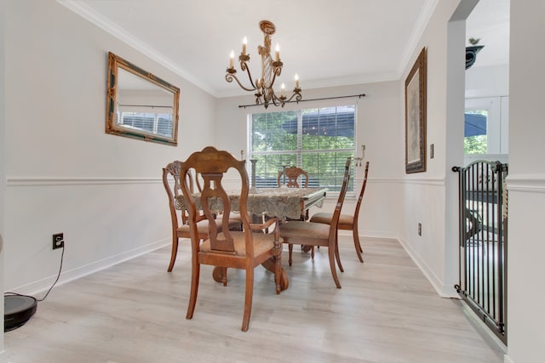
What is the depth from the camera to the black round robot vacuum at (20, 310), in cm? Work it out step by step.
Edge pixels: (9, 293), (9, 331)
True size across the view ≈ 21.7 cm
Size in pixels = 331 − 293 = 38 px
Focal length ≈ 250 px
Distance from the camera = focal length × true size / size in pixels = 250 × 21.7 / 38 = 142.8 cm
